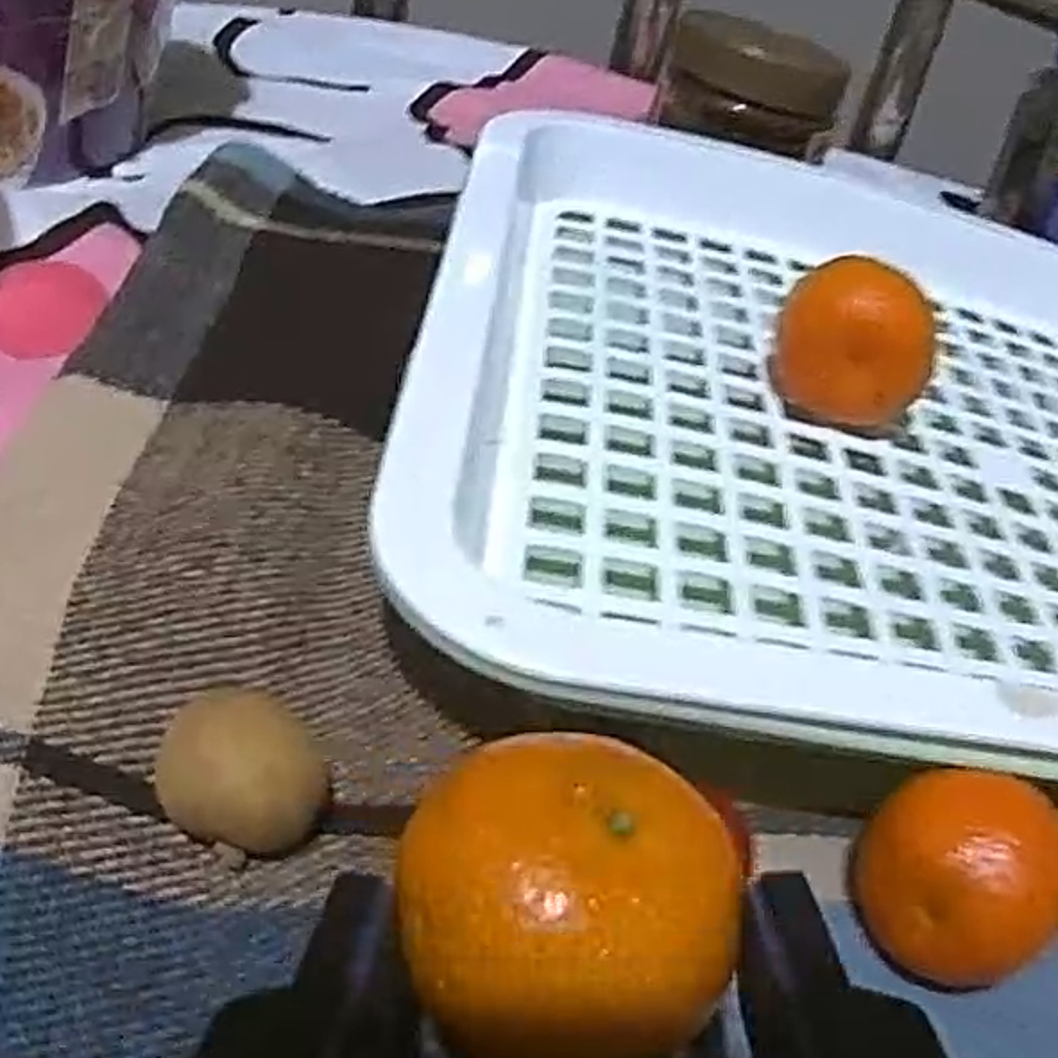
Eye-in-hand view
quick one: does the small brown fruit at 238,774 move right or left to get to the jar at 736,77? right
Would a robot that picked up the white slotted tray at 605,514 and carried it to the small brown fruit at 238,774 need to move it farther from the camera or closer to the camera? closer
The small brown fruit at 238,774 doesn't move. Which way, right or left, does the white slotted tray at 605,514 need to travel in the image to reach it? left
